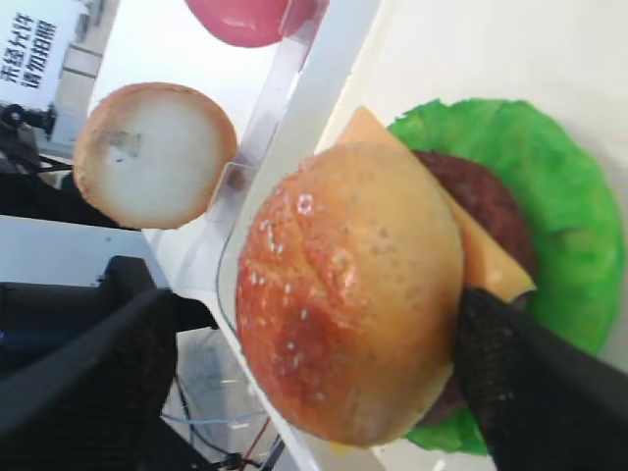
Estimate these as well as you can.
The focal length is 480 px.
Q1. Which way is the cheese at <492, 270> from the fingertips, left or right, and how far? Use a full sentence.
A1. The side offset from the fingertips to the cheese at <492, 270> works out to 47 millimeters right.

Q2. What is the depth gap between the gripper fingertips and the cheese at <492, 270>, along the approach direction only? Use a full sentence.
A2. Moving straight along its axis, the tool tip reaches the level of the cheese at <492, 270> after 8 millimeters.

